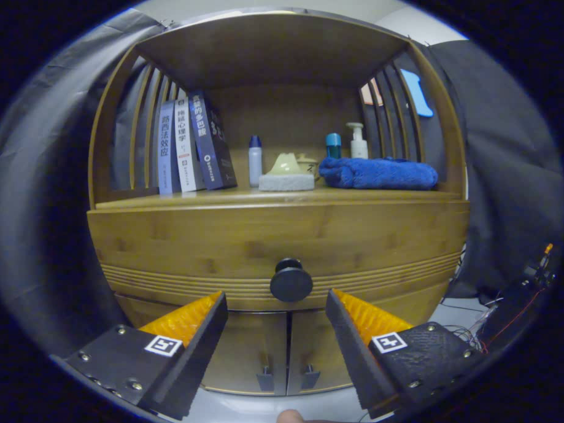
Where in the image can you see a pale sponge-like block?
[288, 179]

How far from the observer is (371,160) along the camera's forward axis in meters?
0.268

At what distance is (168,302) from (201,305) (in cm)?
14.0

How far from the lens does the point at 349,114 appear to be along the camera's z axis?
0.518 m

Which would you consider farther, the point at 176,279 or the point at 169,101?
the point at 169,101

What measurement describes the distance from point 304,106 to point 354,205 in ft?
1.535

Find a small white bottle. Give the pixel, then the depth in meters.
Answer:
[255, 161], 0.439 meters

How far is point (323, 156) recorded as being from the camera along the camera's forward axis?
1.750 feet

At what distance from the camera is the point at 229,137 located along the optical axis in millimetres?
517

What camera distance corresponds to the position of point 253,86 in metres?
0.493

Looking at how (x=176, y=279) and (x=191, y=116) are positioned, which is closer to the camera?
(x=176, y=279)

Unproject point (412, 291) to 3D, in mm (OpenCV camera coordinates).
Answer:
(186, 128, 219)

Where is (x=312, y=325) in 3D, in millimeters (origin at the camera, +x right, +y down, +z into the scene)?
(40, 166, 215)

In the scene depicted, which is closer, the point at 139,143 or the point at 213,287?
the point at 213,287

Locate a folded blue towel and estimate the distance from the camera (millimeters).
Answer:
(378, 173), 256 millimeters

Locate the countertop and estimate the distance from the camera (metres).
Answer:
[224,199], 0.196 metres

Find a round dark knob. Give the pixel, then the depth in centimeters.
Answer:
(291, 280), 15.7 centimeters

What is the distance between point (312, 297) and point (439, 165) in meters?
0.849

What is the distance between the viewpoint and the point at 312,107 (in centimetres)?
51.3

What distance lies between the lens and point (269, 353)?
0.742 feet

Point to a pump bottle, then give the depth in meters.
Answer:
[358,141], 0.451 meters

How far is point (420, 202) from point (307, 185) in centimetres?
14.4

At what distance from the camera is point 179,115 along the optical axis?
352 millimetres
